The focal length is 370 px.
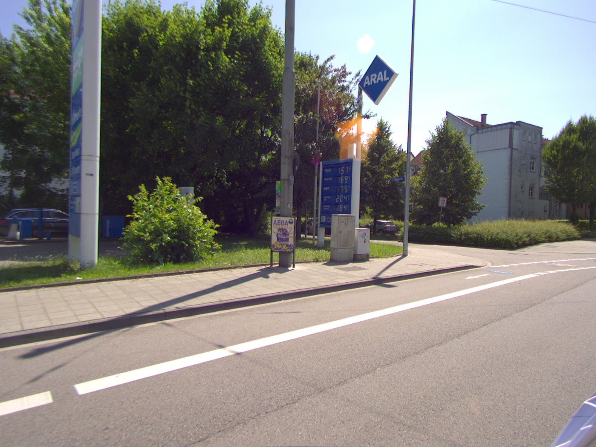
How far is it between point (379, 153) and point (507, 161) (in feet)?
45.7

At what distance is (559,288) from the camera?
8406 millimetres

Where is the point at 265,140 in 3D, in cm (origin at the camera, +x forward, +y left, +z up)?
(1538, 137, 331)

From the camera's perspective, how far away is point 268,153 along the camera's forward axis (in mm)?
14794

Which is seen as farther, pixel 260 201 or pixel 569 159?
pixel 569 159

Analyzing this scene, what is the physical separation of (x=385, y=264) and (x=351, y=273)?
201cm

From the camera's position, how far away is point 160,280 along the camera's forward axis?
7439 millimetres

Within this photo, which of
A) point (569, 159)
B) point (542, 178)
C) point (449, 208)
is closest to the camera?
point (449, 208)

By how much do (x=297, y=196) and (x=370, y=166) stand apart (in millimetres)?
16475

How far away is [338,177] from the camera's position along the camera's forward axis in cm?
1440

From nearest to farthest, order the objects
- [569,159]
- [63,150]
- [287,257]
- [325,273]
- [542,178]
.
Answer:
[325,273]
[287,257]
[63,150]
[569,159]
[542,178]

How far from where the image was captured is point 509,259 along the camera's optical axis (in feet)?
49.4

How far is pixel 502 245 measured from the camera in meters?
21.4

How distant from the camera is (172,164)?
52.0 feet

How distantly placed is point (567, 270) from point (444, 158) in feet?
54.1

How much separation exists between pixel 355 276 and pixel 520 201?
1449 inches

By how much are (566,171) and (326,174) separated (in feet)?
94.9

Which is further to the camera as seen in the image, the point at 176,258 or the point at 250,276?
the point at 176,258

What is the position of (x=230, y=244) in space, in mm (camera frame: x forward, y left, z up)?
(14259, 2610, -772)

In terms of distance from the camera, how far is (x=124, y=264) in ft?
27.9

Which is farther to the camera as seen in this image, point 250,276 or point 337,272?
point 337,272

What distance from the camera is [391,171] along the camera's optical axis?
34.1m

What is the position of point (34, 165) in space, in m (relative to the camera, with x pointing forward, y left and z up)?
(21.10, 15.01, 3.18)
